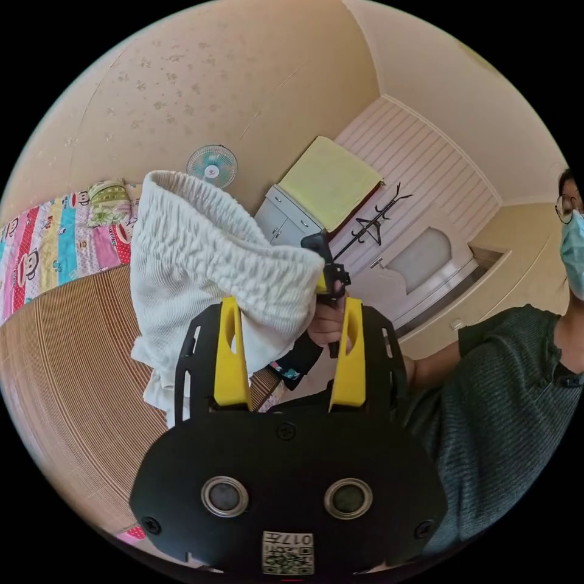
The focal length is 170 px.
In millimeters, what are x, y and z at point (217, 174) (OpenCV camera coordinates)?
(-505, -795, 881)

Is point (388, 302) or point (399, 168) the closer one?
point (399, 168)

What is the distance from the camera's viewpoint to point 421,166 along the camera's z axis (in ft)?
4.316

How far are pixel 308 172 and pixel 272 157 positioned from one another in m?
0.468

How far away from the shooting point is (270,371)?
640 mm

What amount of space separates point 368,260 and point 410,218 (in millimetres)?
752

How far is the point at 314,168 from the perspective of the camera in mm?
1628

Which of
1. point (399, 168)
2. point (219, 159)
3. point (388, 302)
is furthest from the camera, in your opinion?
point (388, 302)

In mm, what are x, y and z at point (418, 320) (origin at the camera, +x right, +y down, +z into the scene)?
(1692, 328, 1959)

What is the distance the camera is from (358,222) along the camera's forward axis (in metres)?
1.876

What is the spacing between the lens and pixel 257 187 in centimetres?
164.5

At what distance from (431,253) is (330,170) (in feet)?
5.108

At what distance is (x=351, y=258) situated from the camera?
210.5 centimetres

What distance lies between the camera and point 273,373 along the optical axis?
0.636 m

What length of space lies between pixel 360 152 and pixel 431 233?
1297mm

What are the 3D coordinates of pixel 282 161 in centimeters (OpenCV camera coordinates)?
(-13.5, -149.0, 153.6)

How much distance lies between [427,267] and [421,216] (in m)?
0.641

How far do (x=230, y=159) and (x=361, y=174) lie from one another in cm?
138.4

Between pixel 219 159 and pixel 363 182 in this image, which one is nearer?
pixel 219 159

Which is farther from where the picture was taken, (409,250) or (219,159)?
(409,250)

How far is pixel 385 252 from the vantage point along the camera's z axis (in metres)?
1.904

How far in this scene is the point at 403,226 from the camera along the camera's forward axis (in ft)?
5.575

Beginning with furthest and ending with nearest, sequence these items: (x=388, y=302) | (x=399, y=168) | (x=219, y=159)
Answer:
1. (x=388, y=302)
2. (x=399, y=168)
3. (x=219, y=159)
